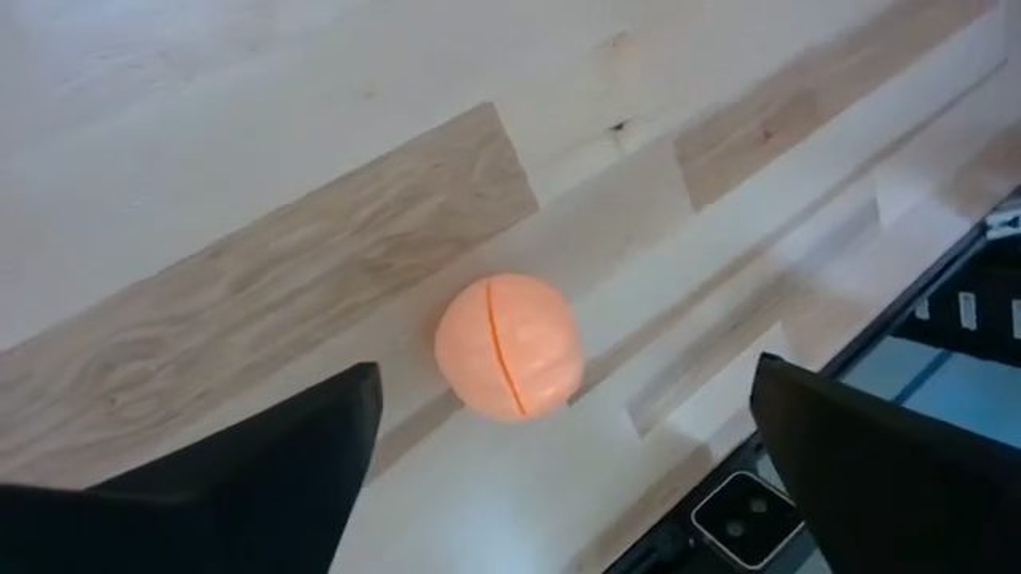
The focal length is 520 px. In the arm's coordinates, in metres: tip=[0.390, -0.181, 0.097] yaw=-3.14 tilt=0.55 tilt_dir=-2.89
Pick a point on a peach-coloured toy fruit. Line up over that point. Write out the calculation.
Peach-coloured toy fruit: at (508, 348)
Where the gripper would land: (408, 294)
Gap right in the image: about 0.017 m
Gap up in the image: about -0.011 m
Image right, in the arm's axes = (cos(yaw), sin(yaw)) = (cos(-3.14), sin(-3.14)) = (-1.000, -0.002)
Image up, in the arm's axes = (-sin(yaw), cos(yaw)) = (0.002, -1.000)
Move = gap right * image right + gap up * image up = 0.017 * (-1.000, -0.002) + (-0.011) * (0.002, -1.000) = (-0.017, 0.011) m
New position = tip + move = (0.390, -0.181) + (-0.017, 0.011) = (0.373, -0.170) m
Distance to move = sqrt((-0.017)^2 + 0.011^2) = 0.02025 m
Lined up before moving (within 0.02 m)? 0.02025 >= 0.02, so no
